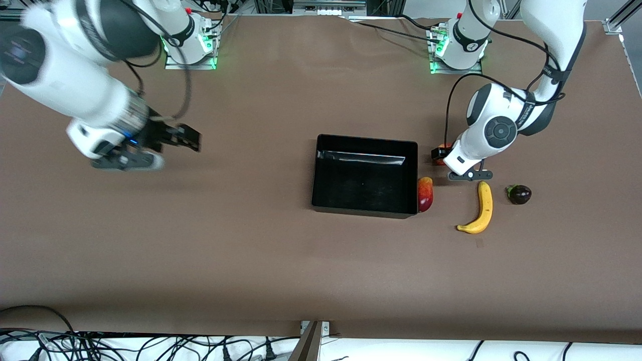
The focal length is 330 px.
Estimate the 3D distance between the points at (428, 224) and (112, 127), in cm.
89.9
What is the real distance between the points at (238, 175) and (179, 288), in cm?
39.7
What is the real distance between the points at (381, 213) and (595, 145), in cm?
80.4
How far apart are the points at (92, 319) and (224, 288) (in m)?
0.396
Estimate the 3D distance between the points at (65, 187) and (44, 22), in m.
0.870
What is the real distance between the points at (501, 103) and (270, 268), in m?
0.776
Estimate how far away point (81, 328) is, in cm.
96.1
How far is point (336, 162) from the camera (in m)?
1.126
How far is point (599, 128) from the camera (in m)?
1.177
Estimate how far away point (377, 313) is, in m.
0.978
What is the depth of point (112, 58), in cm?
49.1
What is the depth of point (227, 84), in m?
1.235
